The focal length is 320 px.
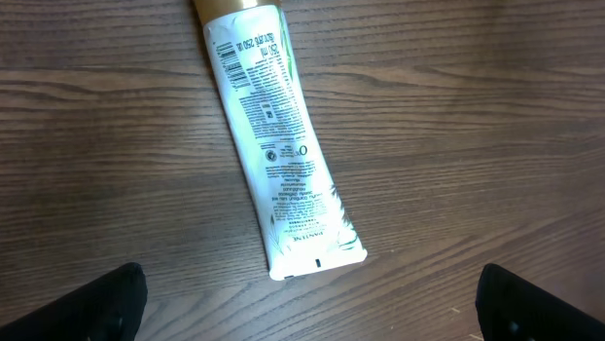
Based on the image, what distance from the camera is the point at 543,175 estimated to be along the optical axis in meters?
0.335

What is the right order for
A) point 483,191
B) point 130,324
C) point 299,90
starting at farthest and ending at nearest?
1. point 483,191
2. point 299,90
3. point 130,324

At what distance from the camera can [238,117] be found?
0.204 meters

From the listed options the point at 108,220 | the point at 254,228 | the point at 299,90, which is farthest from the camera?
the point at 254,228

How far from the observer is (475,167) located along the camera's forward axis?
0.988 feet

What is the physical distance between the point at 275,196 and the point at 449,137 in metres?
0.173

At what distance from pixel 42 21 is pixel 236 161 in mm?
136

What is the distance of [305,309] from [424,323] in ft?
0.453

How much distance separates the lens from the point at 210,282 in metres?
0.241

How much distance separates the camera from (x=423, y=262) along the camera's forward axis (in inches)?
12.02

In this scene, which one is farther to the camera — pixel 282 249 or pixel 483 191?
pixel 483 191

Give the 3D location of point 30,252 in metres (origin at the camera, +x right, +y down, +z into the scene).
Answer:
(-0.172, 0.052, 0.200)

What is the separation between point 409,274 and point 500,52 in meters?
0.223

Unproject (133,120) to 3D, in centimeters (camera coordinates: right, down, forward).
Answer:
(-10.8, -3.2, 20.3)

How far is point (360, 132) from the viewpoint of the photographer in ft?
0.837

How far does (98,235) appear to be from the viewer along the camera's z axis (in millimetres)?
210

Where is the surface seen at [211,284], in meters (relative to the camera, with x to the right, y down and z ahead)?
(-0.070, 0.088, 0.242)

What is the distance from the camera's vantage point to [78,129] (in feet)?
0.639

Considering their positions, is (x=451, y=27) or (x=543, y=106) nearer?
(x=451, y=27)

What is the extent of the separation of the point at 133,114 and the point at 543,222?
0.419 meters

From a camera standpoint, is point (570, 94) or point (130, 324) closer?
point (130, 324)

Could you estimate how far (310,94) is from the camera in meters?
0.236

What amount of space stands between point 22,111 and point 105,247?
96 mm
